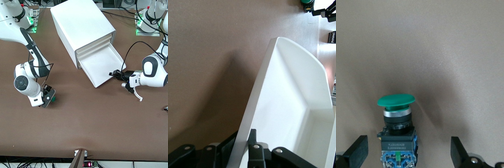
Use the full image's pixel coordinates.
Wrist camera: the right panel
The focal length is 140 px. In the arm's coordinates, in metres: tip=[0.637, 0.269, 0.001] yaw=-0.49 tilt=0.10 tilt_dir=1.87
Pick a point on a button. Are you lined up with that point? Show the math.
Button: pixel (396, 135)
Spot straight below the gripper: (410, 140)
Gap right in the picture ≈ -0.010 m
Gap up in the picture ≈ 0.015 m
Picture right, in the arm's axes = (cos(yaw), sin(yaw)) = (cos(-0.49), sin(-0.49)) = (0.882, -0.471)
Picture up, in the arm's axes = (-sin(yaw), cos(yaw)) = (0.471, 0.882)
Move = gap right · picture right + gap up · picture up = -0.010 · (0.882, -0.471) + 0.015 · (0.471, 0.882) = (-0.002, 0.018) m
Target = tip + move = (0.637, 0.269) + (-0.002, 0.018) = (0.635, 0.287) m
Length of the move = √((-0.002)² + 0.018²) = 0.018 m
Lined up (within 0.02 m)? 0.018 < 0.02, so yes
